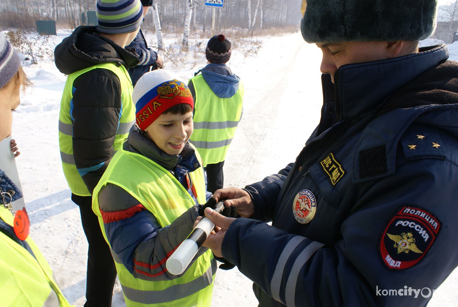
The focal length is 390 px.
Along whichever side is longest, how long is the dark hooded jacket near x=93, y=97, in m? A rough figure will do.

0.6 m.

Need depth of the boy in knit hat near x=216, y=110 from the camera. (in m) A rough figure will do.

2.2 m.

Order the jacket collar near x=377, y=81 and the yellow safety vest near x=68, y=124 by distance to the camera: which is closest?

The jacket collar.

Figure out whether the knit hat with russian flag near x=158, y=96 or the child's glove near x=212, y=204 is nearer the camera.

The child's glove.

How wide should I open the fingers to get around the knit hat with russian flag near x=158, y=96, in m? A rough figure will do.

0.2 m.

